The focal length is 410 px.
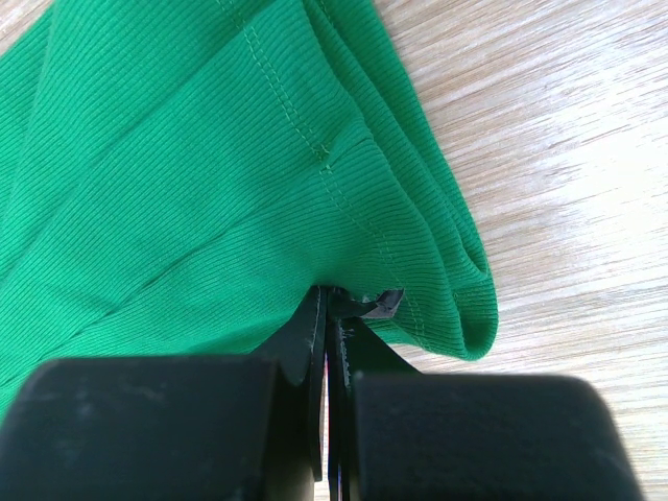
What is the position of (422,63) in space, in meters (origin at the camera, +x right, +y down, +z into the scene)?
(0.024, -0.052, 0.113)

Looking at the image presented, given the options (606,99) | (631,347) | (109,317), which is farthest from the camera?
(109,317)

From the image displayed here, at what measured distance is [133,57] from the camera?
0.12m

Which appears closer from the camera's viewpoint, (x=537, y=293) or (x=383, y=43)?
(x=383, y=43)

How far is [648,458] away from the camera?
0.472 ft

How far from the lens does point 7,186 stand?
0.17 m

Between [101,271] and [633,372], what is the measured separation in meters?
0.20

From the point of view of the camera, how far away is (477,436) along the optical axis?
0.03m

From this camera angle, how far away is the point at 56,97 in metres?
0.13

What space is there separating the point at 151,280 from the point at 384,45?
120mm

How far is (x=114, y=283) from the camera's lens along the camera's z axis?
0.17 meters

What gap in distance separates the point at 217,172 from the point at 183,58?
0.115ft

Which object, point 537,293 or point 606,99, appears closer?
point 606,99

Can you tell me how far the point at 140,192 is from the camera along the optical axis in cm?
14.3

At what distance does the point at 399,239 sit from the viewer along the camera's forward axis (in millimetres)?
123

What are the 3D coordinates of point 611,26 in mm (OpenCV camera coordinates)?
(67, -54, 99)

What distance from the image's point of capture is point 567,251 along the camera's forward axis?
0.12 m

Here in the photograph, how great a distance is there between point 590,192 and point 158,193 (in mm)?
137

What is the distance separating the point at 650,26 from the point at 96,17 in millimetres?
149

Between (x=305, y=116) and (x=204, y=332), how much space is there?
0.315 ft

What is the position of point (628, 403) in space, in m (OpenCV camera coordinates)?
(0.100, 0.052, 0.137)

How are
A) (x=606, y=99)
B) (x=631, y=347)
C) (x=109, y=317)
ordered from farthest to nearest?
(x=109, y=317) > (x=631, y=347) > (x=606, y=99)

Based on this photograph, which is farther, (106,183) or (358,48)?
(106,183)
